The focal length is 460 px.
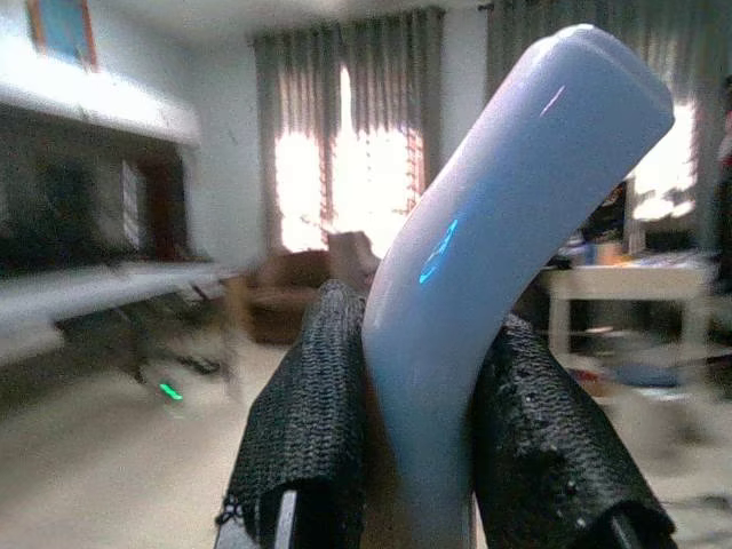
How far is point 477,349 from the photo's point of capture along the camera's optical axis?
2.75 inches

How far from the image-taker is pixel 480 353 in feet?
0.231

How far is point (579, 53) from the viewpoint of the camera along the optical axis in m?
0.067

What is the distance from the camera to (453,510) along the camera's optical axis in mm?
75

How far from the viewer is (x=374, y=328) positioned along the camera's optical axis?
2.98 inches

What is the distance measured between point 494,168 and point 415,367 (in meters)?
0.032

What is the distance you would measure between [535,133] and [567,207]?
0.012m

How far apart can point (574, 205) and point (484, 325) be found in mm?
23

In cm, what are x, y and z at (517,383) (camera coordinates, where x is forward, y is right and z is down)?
(6.6, 2.1, 1.6)

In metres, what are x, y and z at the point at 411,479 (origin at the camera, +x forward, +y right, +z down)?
(0.074, 0.007, 0.034)

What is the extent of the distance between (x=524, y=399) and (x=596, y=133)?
0.040 meters

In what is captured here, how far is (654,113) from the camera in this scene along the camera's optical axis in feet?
0.221

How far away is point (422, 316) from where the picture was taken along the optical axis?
7.0 centimetres

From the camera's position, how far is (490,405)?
0.067 meters

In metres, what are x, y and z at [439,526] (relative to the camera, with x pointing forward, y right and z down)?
(0.077, 0.012, 0.043)

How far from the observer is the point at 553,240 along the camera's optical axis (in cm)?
7.0
